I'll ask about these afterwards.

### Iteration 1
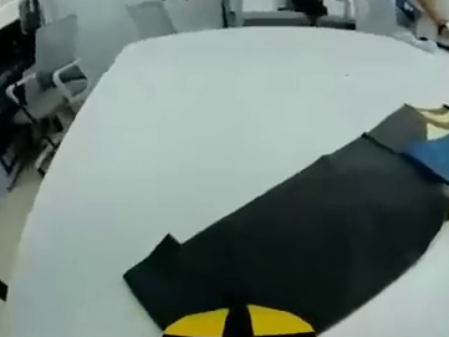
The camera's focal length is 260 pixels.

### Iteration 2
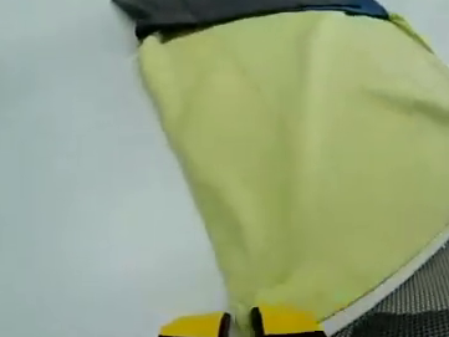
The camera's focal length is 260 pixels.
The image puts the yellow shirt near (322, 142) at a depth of 165 mm.
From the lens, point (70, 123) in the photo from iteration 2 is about 173 mm away.
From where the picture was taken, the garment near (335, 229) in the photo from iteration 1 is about 177 mm away.
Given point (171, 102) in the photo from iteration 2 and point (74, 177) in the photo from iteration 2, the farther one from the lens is point (171, 102) in the photo from iteration 2.
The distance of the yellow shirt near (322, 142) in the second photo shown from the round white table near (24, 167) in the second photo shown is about 216 mm.
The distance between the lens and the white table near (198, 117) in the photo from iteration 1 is 331 mm.
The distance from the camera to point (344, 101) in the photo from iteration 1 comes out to 351 mm.
